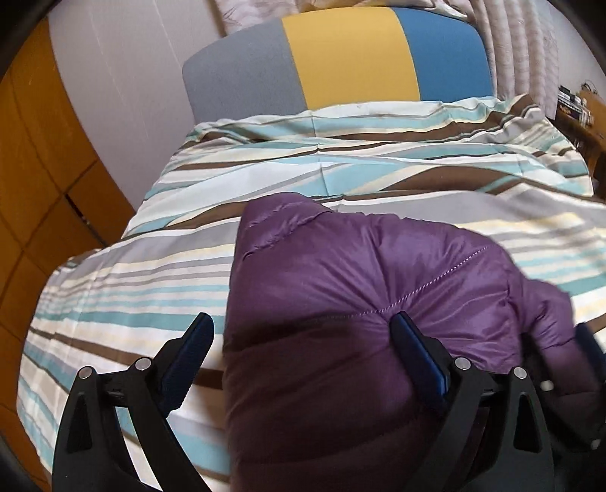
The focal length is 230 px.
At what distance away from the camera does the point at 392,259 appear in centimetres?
11.7

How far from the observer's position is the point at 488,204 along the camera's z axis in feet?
0.662

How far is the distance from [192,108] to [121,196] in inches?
43.41

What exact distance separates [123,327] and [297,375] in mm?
256

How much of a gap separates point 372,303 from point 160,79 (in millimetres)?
1292

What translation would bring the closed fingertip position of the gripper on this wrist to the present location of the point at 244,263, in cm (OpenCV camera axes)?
(-3.7, -2.8, 1.2)

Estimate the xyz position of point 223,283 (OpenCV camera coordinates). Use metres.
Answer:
(-0.081, 0.032, 0.225)

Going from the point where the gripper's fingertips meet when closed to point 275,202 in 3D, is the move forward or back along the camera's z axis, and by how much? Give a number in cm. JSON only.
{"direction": "forward", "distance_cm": 3.6}

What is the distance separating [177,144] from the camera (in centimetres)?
103.2

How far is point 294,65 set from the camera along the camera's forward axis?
1.778 feet

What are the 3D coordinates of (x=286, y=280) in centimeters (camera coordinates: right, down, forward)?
(-0.9, 1.5, 12.2)

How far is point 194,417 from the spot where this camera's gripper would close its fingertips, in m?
0.136

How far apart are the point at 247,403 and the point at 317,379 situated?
38mm

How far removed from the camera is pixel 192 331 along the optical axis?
0.299ft

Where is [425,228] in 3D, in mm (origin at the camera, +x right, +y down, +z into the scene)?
(70, -13, 122)

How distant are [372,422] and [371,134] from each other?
65.5 cm

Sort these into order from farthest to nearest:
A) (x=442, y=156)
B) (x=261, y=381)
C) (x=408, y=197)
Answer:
(x=442, y=156)
(x=408, y=197)
(x=261, y=381)

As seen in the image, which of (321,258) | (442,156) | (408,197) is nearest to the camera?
(321,258)

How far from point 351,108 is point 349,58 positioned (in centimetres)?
17.6

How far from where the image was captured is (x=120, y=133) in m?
0.918

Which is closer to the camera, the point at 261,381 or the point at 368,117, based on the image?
the point at 261,381

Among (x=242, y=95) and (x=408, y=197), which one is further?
(x=242, y=95)

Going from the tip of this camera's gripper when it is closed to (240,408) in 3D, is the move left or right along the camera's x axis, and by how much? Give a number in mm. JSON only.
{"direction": "left", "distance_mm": 31}

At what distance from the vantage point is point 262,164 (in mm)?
384

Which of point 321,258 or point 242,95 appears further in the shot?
point 242,95

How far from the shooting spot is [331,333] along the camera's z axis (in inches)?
4.16

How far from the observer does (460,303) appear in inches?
3.98
